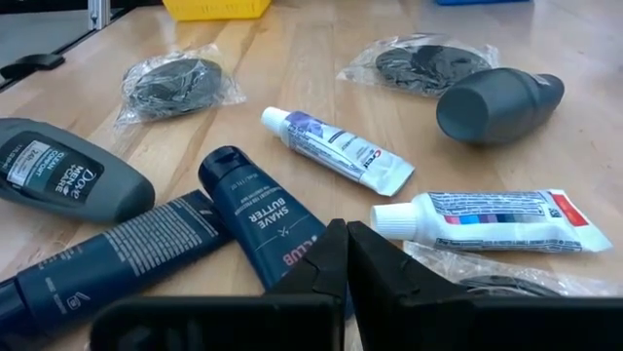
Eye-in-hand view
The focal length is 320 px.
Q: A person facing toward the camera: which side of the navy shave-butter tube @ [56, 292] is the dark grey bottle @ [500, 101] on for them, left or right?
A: left
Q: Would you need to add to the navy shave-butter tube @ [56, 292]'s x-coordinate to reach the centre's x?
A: yes
